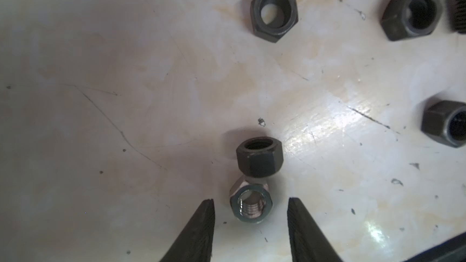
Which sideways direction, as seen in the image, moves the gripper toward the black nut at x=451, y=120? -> right
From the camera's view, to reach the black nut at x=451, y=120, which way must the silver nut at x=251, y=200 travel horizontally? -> right
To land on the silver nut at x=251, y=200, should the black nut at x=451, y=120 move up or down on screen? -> down
